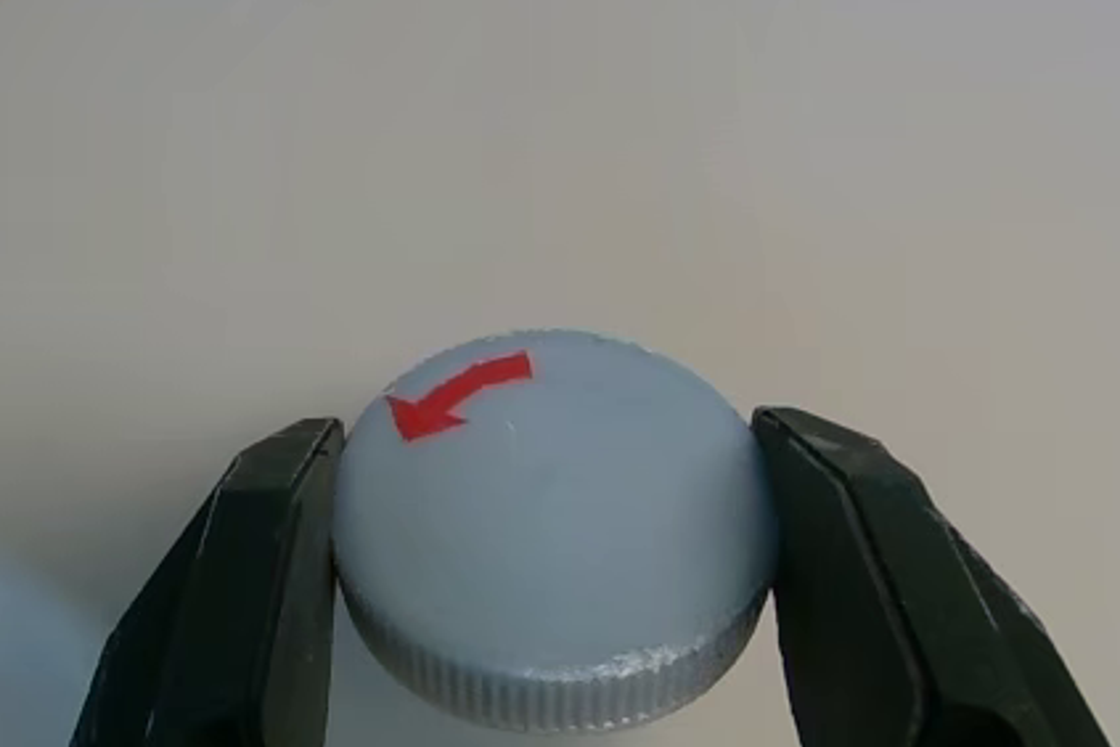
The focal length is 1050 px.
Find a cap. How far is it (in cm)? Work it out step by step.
Position in the image: (554, 523)
Endpoints: (334, 532), (771, 532)
Apparent span = 771 − 334 = 437 px
True span ≈ 4.7 cm
Distance from the camera = focal length × true span / apparent span = 1050 × 4.7 / 437 = 11.3 cm
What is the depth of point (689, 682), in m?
0.106
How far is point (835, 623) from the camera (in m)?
0.098
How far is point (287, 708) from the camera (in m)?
0.087
